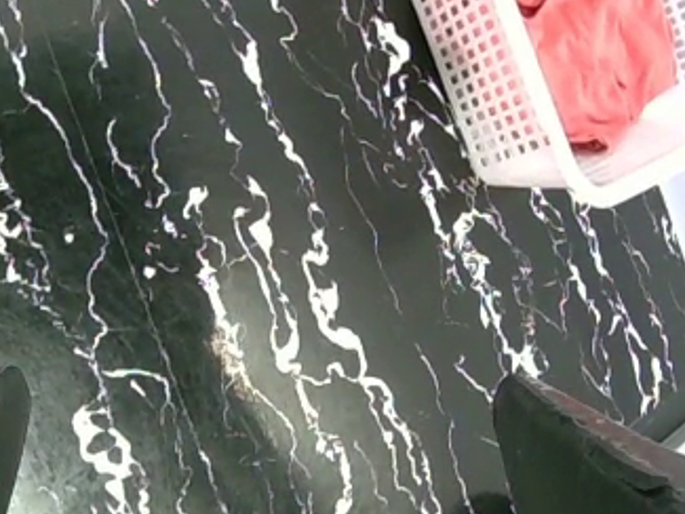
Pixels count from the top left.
- At what distance from the camera does the surface at (331, 426) appear?
- approximately 51.1 cm
- What's farther from the viewpoint: the surface at (249, 407) or the surface at (563, 24)?
- the surface at (563, 24)
- Does the surface at (641, 205) fall at a range of less than 150 cm from the camera? True or false?
- true
- Estimate how far from the lens the surface at (190, 272) is.
- approximately 47.0 cm
- Is the surface at (624, 437) at a shallower depth than the surface at (9, 357)? True or false?
- true
